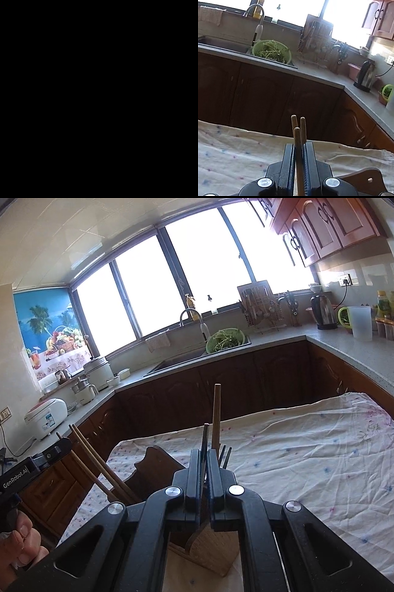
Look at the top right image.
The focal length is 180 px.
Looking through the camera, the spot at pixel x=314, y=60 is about 158.3 centimetres away.
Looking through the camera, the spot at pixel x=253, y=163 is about 38.3 centimetres away.
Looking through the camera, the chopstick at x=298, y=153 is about 11.9 centimetres away.
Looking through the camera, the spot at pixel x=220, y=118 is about 121.5 centimetres away.
